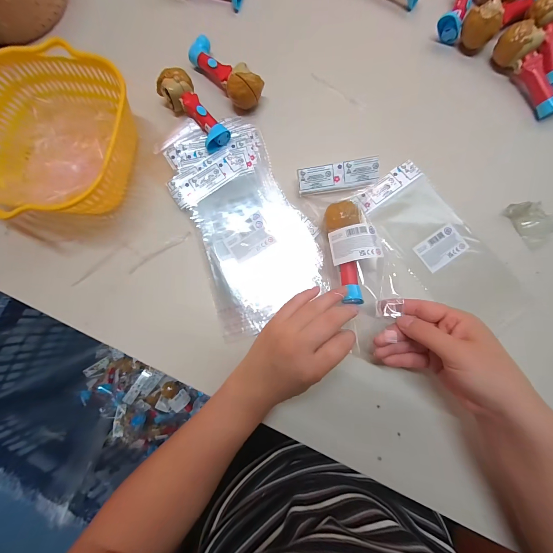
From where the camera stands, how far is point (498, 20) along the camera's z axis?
0.328 metres

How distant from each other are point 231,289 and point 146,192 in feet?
0.591

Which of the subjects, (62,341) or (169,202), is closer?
(169,202)

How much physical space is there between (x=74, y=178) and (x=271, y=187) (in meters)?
0.254

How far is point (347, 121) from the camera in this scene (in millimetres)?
382

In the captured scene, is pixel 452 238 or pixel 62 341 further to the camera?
pixel 62 341

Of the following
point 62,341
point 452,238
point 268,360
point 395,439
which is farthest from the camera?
point 62,341

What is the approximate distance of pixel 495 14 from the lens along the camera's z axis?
0.327 metres

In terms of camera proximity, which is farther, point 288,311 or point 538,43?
point 538,43

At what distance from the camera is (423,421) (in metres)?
0.294

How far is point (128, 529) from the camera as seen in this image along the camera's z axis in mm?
237

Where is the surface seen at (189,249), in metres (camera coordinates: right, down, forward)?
(-0.116, -0.035, 0.342)

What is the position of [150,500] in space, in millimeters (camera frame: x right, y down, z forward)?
(-121, 216, 249)

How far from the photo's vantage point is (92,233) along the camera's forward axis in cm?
35.4

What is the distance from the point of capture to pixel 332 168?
0.323m

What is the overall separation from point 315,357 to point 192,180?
274 mm

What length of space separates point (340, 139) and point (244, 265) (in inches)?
9.50

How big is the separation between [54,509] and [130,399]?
25.1cm

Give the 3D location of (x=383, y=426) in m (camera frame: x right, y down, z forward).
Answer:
(0.124, 0.175, 0.302)

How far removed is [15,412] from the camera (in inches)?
30.54

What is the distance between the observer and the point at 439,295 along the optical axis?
323mm

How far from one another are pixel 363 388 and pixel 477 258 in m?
0.217

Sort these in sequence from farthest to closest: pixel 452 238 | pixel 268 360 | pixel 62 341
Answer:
pixel 62 341 → pixel 452 238 → pixel 268 360
